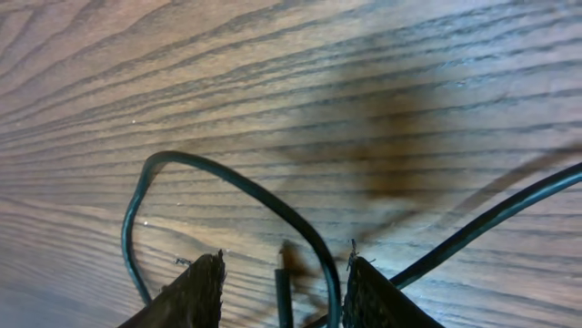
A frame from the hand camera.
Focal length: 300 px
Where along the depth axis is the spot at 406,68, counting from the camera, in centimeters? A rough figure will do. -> 11 centimeters
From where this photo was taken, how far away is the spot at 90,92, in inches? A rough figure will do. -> 7 inches
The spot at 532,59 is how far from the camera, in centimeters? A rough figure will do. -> 10 centimeters
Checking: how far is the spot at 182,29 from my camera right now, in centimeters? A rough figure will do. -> 14 centimeters
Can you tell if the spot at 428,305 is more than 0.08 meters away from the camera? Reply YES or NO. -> YES
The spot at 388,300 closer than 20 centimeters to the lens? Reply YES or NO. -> YES
